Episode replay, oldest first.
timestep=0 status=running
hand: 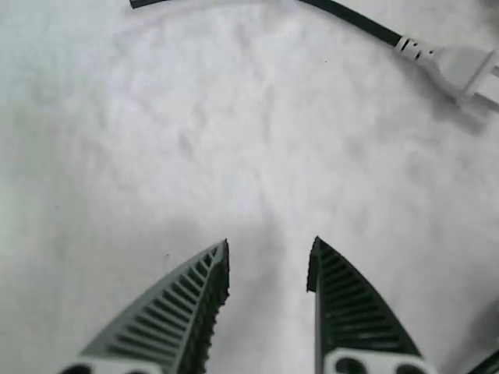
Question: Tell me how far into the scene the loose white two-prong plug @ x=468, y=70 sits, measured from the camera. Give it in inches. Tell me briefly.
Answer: About 5.2 inches from the camera.

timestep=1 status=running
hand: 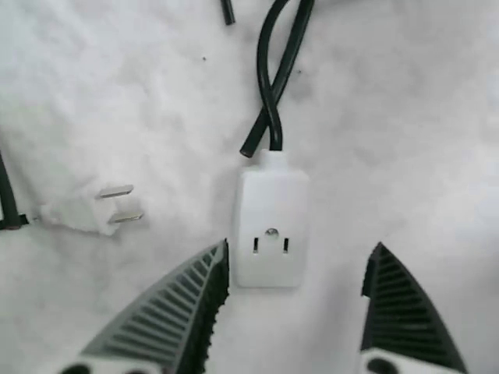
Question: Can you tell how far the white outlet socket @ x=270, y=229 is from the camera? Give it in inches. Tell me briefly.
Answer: Somewhere near 5.5 inches.

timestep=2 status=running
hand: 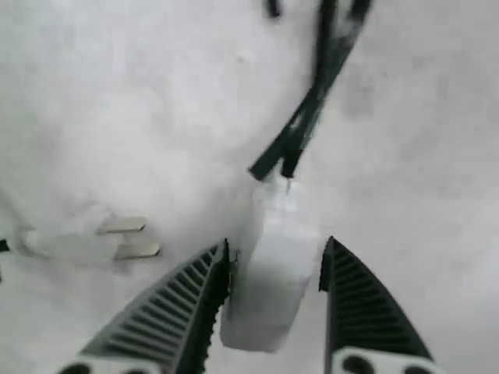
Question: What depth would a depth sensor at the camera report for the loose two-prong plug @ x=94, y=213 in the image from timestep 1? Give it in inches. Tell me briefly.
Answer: Looks like 5.8 inches.

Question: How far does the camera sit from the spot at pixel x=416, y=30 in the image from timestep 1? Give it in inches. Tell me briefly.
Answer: Depth: 4.8 inches.

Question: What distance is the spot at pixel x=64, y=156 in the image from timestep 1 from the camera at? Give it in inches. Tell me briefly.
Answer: The camera is 5.5 inches from the spot at pixel x=64, y=156 in the image from timestep 1.

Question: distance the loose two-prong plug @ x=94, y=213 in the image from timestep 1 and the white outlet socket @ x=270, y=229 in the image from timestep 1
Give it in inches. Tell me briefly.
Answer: approx 2.9 inches

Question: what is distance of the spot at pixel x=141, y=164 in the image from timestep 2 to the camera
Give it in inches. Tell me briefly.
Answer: 4.3 inches or so.

